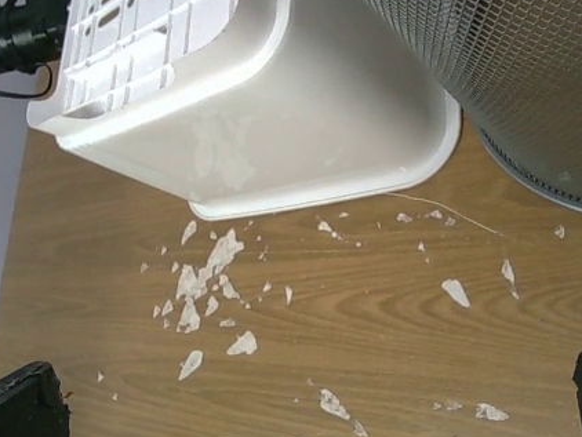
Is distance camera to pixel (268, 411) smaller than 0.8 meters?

Yep.

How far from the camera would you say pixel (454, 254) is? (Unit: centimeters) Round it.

33

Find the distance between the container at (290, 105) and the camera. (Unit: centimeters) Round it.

29

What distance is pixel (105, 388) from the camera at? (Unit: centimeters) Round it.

55

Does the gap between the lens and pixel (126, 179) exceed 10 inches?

Yep.

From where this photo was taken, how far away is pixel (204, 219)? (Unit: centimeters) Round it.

50

